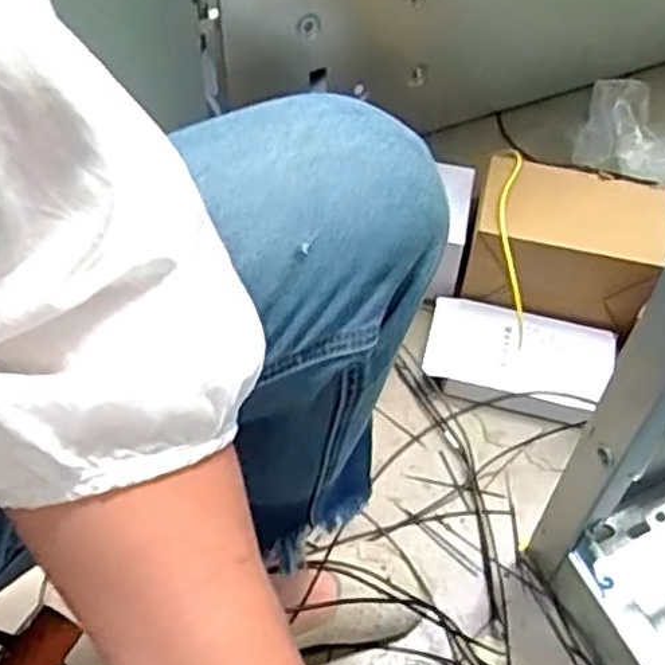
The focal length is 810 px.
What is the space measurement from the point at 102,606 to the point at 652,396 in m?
0.392

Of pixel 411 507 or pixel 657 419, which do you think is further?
pixel 411 507

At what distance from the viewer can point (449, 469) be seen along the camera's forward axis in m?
0.803

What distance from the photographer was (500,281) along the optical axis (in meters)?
0.880

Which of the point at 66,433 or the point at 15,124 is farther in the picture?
the point at 66,433

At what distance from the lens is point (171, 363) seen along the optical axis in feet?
0.873

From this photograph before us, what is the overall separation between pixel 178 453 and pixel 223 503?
2.7 centimetres

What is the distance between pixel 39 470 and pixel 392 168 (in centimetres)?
19.9

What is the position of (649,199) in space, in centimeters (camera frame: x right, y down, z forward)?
(34.2, -14.3, 86.7)

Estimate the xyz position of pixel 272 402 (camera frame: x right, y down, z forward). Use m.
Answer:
(-0.030, 0.035, 0.403)

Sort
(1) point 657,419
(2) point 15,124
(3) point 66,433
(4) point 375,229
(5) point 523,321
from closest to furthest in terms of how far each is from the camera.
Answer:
(2) point 15,124 < (3) point 66,433 < (4) point 375,229 < (1) point 657,419 < (5) point 523,321

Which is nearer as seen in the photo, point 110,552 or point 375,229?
point 110,552

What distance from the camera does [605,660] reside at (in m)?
0.683

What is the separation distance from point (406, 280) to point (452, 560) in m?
0.439

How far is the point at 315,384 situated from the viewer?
40.1 centimetres

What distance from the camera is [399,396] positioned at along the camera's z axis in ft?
2.791

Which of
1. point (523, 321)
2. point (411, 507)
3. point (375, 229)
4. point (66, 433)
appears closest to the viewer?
point (66, 433)

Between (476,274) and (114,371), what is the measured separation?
0.667 meters

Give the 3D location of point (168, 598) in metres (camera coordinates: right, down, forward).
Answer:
(-0.055, 0.089, 0.269)

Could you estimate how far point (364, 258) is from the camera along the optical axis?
37.0 centimetres

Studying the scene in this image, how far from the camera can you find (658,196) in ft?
2.867

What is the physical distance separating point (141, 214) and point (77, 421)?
0.069 m

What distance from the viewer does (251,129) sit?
380 mm
